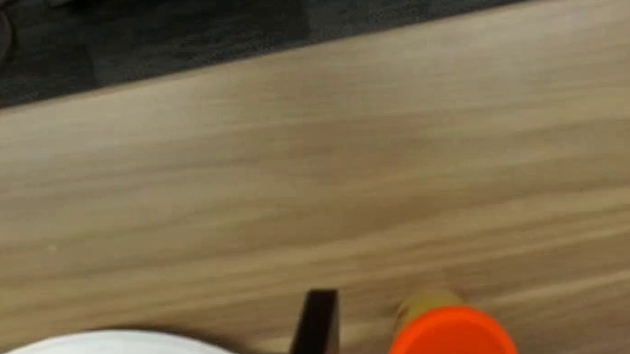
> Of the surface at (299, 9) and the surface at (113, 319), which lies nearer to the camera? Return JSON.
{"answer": "surface at (113, 319)"}
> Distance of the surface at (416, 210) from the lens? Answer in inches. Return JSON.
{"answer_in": 11.6}
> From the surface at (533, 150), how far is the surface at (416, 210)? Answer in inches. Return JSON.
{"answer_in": 2.3}
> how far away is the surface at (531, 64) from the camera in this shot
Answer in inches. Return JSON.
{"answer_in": 11.2}
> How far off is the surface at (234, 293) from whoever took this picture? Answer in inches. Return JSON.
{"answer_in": 11.8}
